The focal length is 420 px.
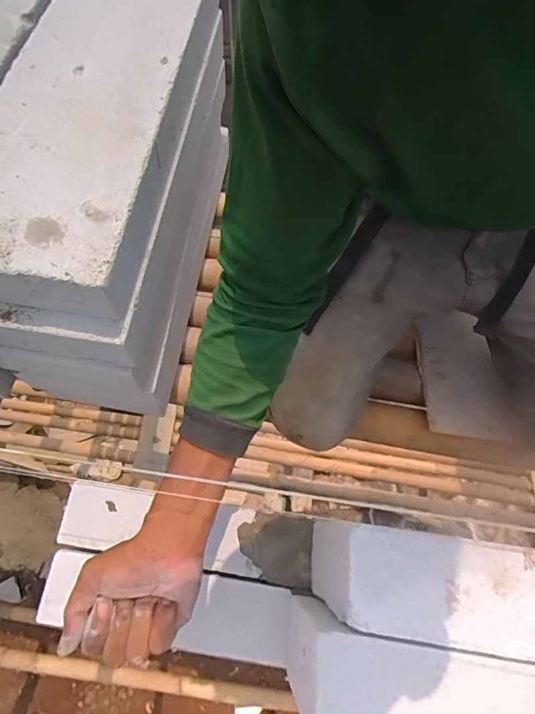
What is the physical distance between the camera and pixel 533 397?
0.679 m

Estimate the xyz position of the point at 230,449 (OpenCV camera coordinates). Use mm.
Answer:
(-38, 86, 413)

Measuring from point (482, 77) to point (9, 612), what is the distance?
2506 mm

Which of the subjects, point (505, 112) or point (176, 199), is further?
point (176, 199)

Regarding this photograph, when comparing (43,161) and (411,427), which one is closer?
(43,161)

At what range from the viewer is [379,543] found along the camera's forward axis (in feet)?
1.221

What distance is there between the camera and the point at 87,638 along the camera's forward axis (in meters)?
0.374

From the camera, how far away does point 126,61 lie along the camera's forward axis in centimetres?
46.0

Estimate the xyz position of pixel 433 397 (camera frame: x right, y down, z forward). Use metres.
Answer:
(0.264, 0.059, 0.725)

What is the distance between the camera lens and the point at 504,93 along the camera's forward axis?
212 mm

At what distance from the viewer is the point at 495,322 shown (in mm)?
555

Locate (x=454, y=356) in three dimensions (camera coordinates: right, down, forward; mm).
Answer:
(305, -7, 740)

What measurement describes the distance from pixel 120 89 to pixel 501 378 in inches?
26.63

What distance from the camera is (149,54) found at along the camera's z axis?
46.4 cm

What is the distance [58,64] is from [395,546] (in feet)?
1.990

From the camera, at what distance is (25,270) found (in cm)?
35.7

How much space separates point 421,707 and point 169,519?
226mm

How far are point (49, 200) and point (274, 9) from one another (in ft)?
0.976

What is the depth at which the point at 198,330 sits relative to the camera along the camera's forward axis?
0.768 meters

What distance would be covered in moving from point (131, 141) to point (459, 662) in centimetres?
53.6

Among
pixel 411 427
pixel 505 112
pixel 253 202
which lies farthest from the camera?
pixel 411 427

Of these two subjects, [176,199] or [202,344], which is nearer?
[202,344]

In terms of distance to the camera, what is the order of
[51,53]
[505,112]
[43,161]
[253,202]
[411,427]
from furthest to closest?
[411,427], [51,53], [43,161], [253,202], [505,112]
